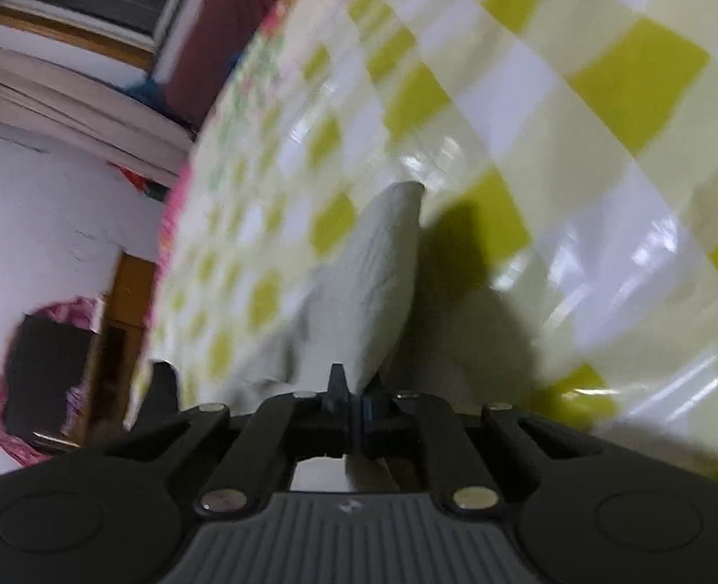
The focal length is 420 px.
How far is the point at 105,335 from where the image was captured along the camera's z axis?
1.586 metres

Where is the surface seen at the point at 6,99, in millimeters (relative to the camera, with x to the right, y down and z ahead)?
(-2289, -1222, 1855)

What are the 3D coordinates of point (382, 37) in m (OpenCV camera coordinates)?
(0.024, -0.243, 0.359)

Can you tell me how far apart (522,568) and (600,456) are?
0.030 meters

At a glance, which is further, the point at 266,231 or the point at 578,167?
the point at 266,231

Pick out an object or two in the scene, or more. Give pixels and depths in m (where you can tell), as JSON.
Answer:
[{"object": "pants", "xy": [373, 266]}, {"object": "wooden cabinet", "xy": [126, 324], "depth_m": 1.617}]

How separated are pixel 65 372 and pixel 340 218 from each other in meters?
1.914

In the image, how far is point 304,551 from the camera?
0.048m

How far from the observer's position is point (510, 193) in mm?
179

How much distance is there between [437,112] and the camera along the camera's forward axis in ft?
0.772

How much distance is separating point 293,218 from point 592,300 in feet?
1.011

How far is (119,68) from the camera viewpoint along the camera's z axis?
6.731ft

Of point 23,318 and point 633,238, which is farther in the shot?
point 23,318

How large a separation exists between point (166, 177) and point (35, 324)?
122.9 cm

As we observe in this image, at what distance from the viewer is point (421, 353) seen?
19.8 cm

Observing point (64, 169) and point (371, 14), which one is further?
point (64, 169)

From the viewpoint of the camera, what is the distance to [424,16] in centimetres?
29.9

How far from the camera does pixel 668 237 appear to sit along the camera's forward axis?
11.3cm
